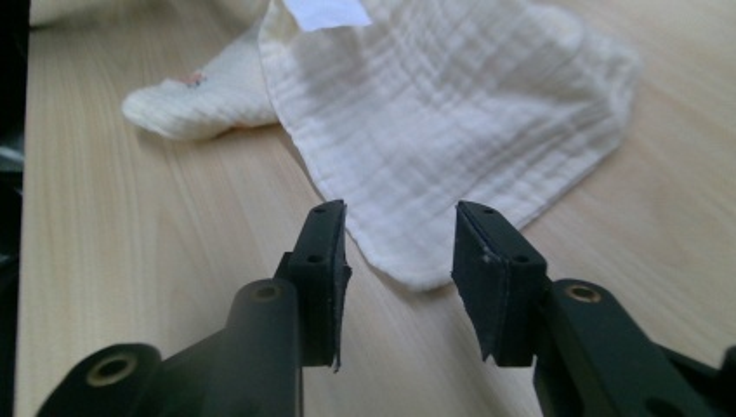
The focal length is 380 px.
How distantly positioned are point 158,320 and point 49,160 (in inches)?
5.49

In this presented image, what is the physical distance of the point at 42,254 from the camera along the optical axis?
0.179 m

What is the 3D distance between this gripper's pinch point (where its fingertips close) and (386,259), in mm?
35

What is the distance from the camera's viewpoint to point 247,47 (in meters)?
0.232

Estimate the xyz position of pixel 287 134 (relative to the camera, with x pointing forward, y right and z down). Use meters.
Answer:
(0.190, -0.040, -0.037)

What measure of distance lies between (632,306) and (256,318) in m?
0.120

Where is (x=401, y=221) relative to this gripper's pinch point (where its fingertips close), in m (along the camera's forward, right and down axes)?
(0.040, 0.005, -0.001)

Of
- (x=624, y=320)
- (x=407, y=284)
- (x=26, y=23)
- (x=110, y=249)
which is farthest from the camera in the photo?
(x=26, y=23)

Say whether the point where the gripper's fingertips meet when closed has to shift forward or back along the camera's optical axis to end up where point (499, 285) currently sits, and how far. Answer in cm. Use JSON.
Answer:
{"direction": "back", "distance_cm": 3.9}

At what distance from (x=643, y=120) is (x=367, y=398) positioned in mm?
154

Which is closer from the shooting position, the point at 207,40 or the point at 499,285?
the point at 499,285

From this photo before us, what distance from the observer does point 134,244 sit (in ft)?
0.565

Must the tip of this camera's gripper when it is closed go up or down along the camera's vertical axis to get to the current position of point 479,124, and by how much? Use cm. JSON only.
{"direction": "up", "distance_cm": 4.2}

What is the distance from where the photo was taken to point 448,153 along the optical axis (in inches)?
6.41

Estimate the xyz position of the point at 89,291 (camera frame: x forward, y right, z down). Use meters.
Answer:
(0.164, -0.121, 0.036)

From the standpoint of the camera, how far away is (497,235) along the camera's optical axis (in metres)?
0.082

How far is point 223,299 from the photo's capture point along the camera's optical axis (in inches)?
5.88

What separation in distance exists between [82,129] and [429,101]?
20.7cm

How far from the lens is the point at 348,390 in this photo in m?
0.124

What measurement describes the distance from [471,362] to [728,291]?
0.273 ft

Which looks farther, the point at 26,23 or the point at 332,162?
the point at 26,23

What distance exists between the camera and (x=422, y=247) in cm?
14.5

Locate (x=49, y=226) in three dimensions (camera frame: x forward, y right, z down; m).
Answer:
(0.188, -0.160, 0.009)

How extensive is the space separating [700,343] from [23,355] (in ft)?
0.799

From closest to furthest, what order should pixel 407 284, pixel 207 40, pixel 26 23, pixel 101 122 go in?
pixel 407 284 < pixel 101 122 < pixel 207 40 < pixel 26 23

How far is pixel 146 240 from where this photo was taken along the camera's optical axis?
0.564 feet

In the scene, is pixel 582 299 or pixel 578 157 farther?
pixel 578 157
